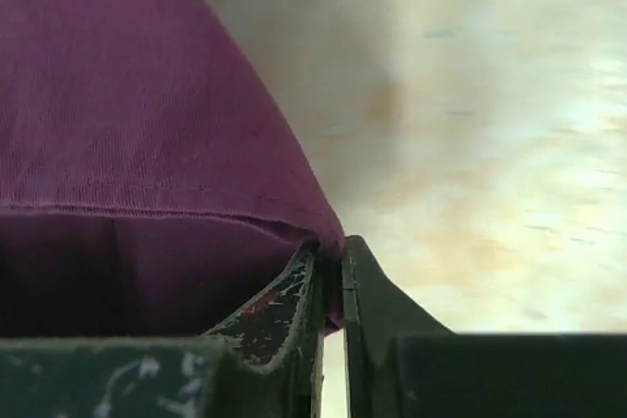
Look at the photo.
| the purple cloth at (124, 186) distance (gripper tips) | 61mm |
